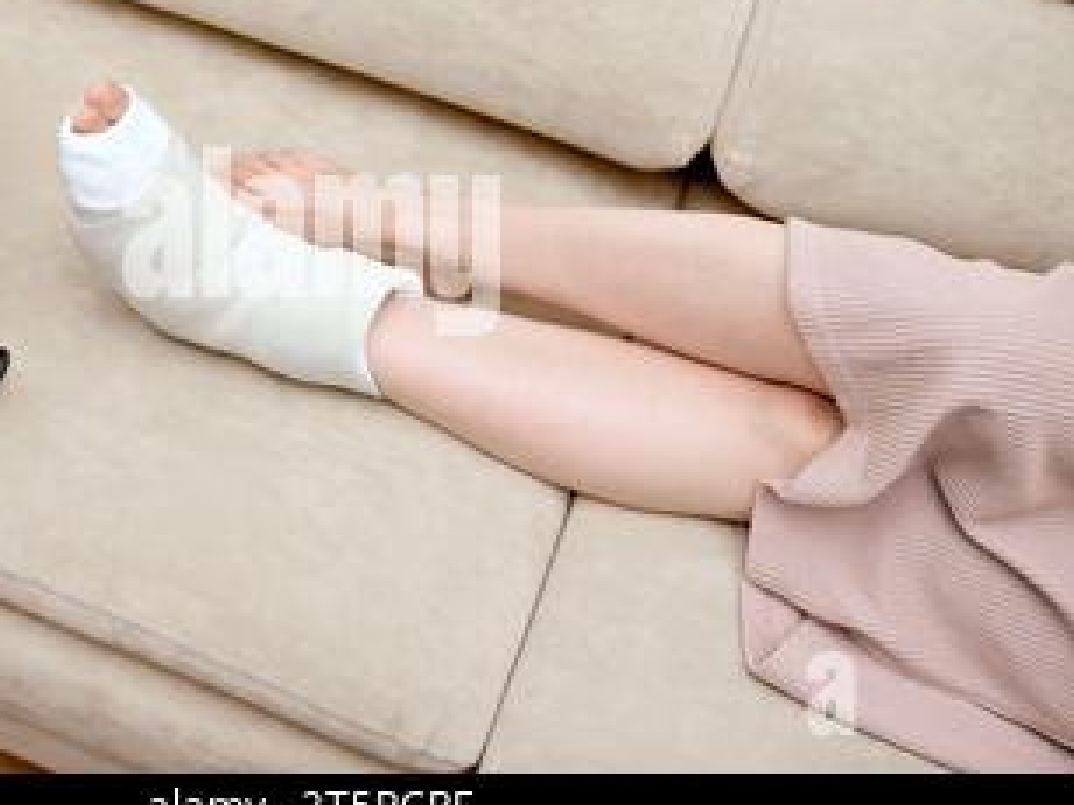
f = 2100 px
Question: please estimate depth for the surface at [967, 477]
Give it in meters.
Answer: about 1.213 meters

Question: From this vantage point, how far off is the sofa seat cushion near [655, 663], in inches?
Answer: about 48.2 inches

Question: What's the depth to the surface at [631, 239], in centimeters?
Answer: about 130.5 centimeters

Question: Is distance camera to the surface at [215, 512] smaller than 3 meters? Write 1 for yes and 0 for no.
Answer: 1

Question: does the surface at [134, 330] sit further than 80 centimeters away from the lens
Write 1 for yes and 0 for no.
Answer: 1

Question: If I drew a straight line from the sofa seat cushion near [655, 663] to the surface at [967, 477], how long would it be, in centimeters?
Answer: about 20.9 centimeters

